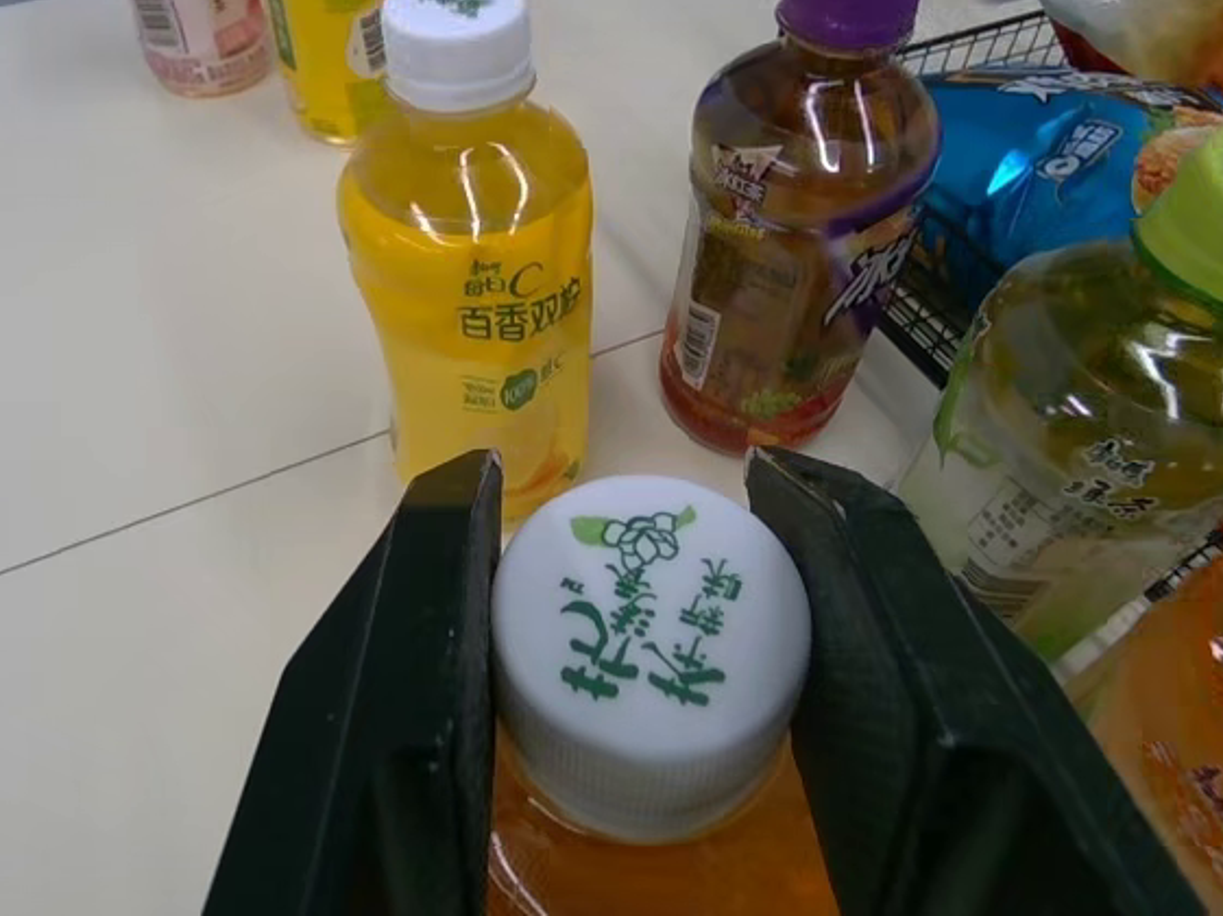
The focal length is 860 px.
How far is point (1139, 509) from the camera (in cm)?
15.6
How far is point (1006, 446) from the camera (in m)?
0.17
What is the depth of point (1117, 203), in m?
0.24
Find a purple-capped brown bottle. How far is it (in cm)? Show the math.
Pixel: (803, 195)
Endpoints: (689, 174), (916, 204)
Apparent size = sqrt((916 - 689)**2 + (204 - 174)**2) = 229 px
Real size ~ 5.7 cm
Distance from the camera = focal length * real size / apparent size = 860 * 5.7 / 229 = 21.4 cm
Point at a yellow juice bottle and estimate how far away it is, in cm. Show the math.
Pixel: (469, 284)
Endpoints: (345, 250), (589, 250)
Apparent size = 589 - 345 = 244 px
Real size ~ 5.6 cm
Distance from the camera = focal length * real size / apparent size = 860 * 5.6 / 244 = 19.7 cm
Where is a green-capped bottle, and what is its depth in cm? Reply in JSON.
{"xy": [1073, 413], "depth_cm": 15.6}
